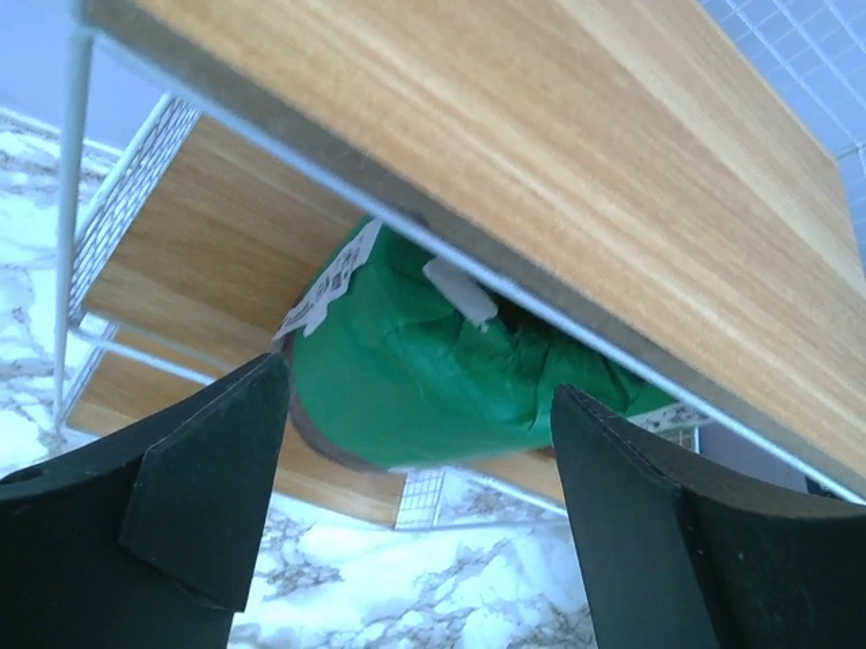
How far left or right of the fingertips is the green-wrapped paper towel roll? left 0.004 m
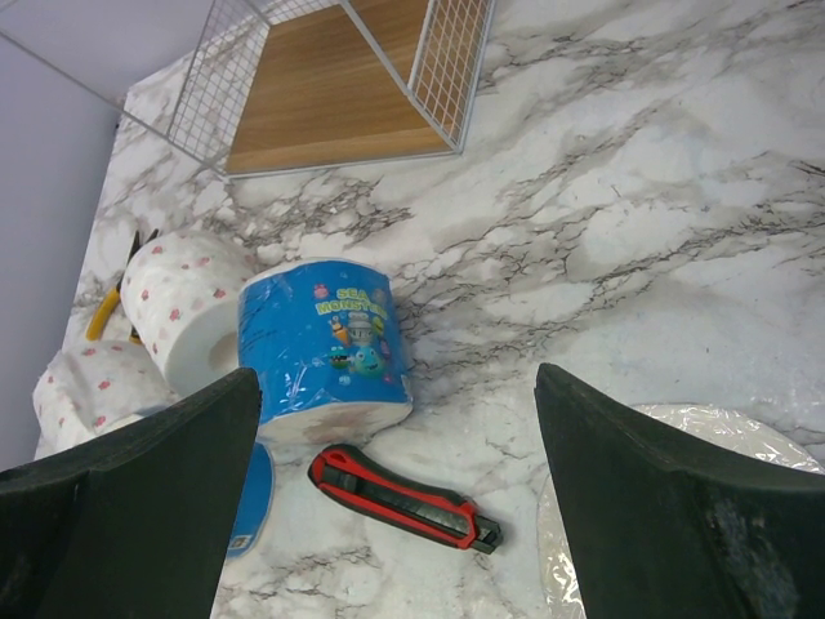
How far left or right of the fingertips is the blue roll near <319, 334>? left 0.052 m
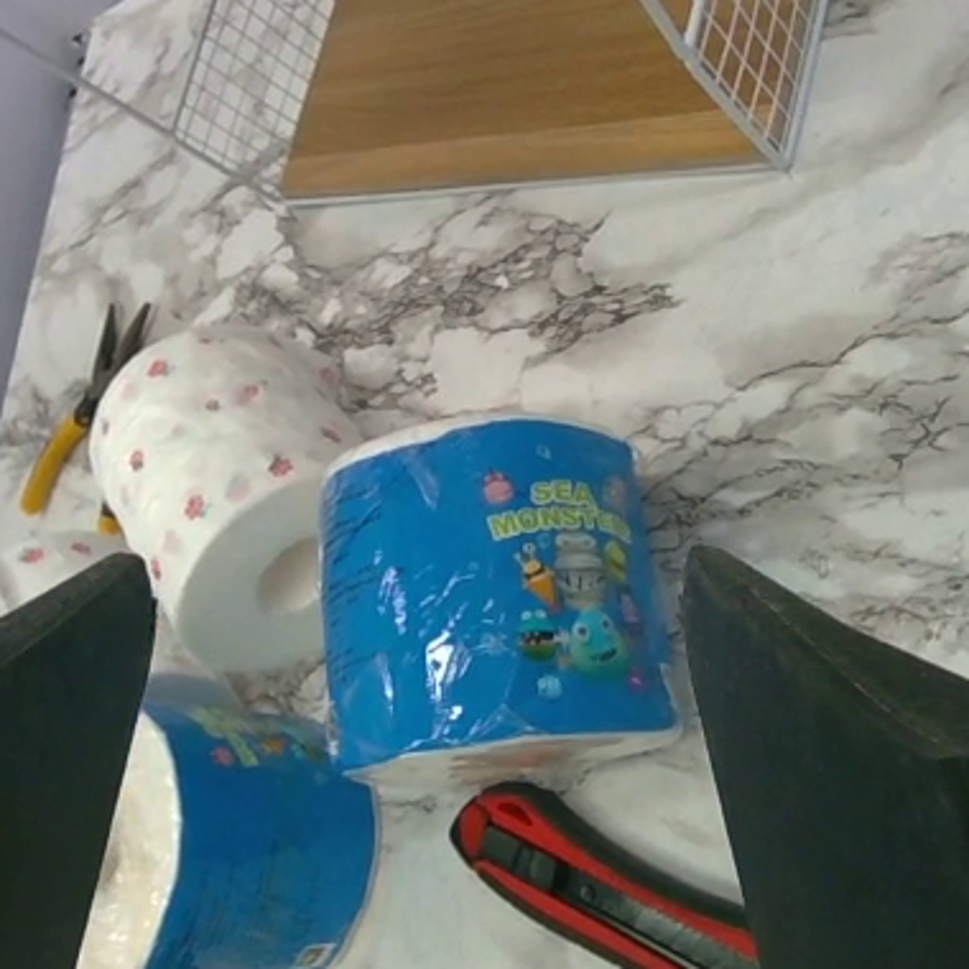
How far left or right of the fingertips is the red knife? right 0.042 m
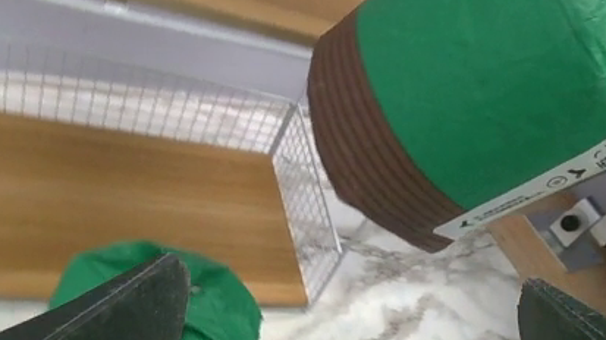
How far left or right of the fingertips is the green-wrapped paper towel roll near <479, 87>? right 0.044 m
